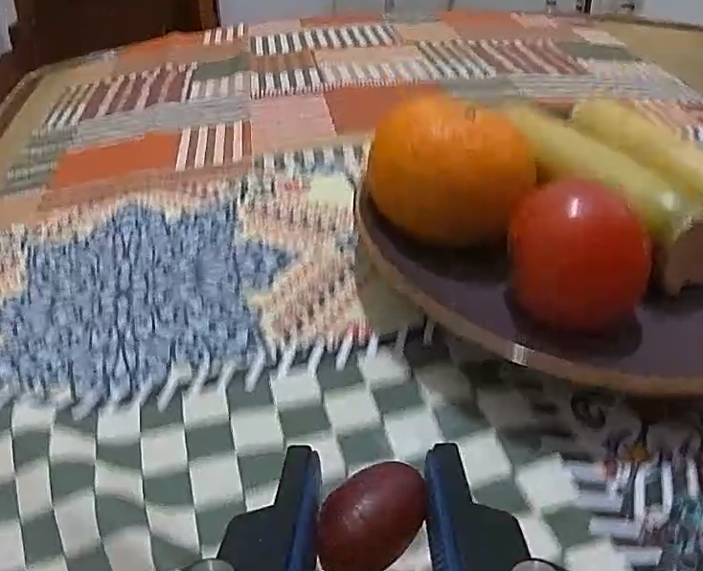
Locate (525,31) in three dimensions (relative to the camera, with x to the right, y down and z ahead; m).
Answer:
(0.367, -0.552, 1.147)

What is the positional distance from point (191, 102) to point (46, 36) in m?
2.05

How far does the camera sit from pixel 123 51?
3.767 feet

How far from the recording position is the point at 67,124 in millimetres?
858

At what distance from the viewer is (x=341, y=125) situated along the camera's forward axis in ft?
2.52

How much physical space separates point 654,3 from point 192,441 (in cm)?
224.3

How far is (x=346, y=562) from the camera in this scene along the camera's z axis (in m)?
0.10

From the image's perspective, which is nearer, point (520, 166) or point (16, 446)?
point (16, 446)

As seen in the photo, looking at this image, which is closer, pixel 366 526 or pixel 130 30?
pixel 366 526

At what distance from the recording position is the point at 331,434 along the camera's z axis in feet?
0.56

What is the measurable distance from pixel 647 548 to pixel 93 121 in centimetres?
93.7

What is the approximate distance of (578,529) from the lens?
139 mm

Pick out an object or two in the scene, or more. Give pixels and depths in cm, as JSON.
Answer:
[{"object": "tablecloth", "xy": [145, 463], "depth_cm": 16.5}, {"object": "plate", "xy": [671, 348], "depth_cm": 17.3}, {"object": "orange", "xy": [450, 168], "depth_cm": 19.4}, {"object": "red tomato", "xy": [579, 254], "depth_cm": 16.1}]

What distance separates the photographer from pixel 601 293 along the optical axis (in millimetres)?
161

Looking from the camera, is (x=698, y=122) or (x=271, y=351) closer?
(x=271, y=351)

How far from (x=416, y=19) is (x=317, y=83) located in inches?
17.44

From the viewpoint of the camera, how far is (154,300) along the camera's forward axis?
8.89 inches

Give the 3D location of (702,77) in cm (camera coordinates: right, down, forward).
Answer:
(71.1, -43.8, 99.7)
